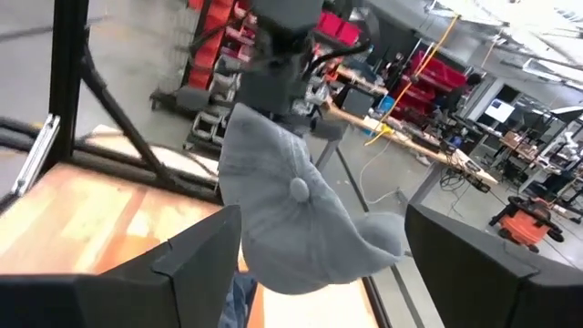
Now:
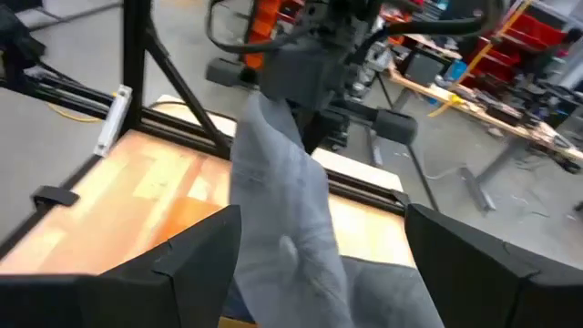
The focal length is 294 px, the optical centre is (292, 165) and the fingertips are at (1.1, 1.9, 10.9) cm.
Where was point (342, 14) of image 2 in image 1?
[285, 52]
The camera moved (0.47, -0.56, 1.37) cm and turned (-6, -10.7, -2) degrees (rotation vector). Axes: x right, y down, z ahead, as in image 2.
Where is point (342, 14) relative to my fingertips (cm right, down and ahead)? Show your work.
In image 1: (285, 52)
Lens distortion: small
Corrected for the turn = (285, 52) rotated by (6, 10.7, 2) degrees = (346, 14)
Parallax in x = 346 − 342 = 4 px, too small to triangulate
Depth ≈ 20.2 cm
Right of the camera = (x − centre x) × depth / focal length = (342 − 292) × 20.2 / 294 = 3.4 cm
Down from the camera = (y − centre y) × depth / focal length = (14 − 165) × 20.2 / 294 = -10.4 cm
From the fingertips = (right, down, depth) − fingertips = (3.4, -10.4, 20.2) − (1.1, 1.9, 10.9) = (2.3, -12.3, 9.3) cm
Is that point where the fingertips would close? no
